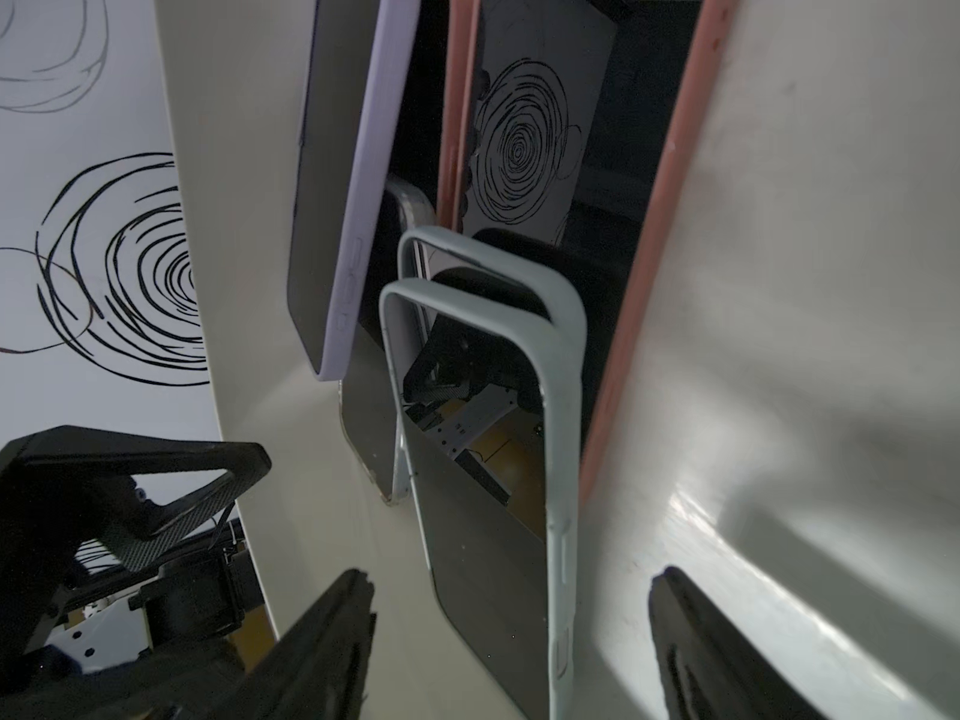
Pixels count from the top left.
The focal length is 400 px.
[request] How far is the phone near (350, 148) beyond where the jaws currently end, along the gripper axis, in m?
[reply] 0.097 metres
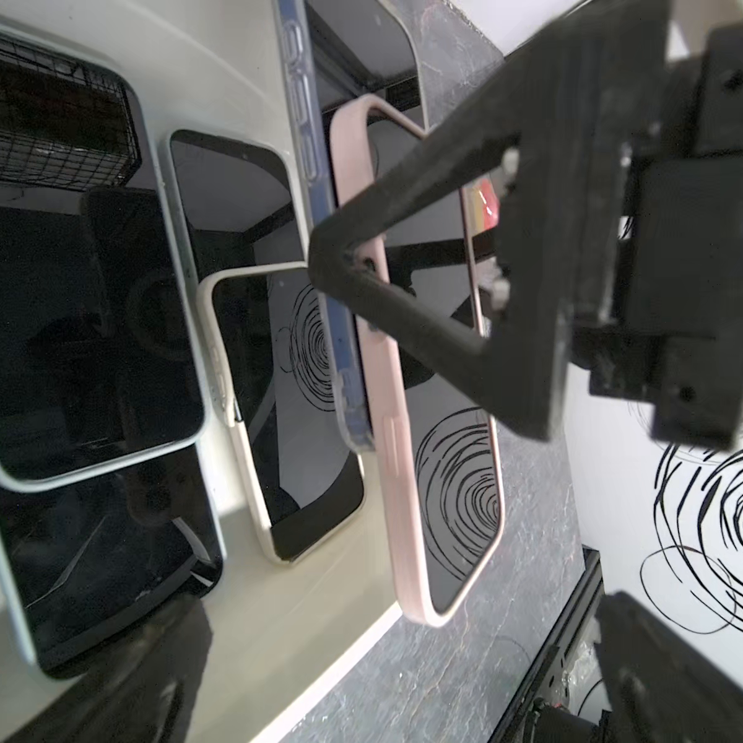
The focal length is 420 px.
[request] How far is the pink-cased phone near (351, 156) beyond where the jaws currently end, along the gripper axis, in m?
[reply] 0.072 metres
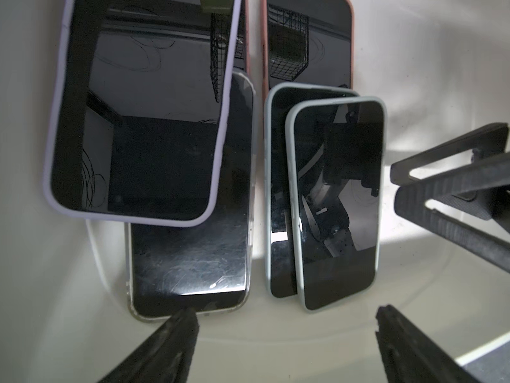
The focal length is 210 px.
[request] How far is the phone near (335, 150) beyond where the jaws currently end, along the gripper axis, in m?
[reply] 0.083 metres
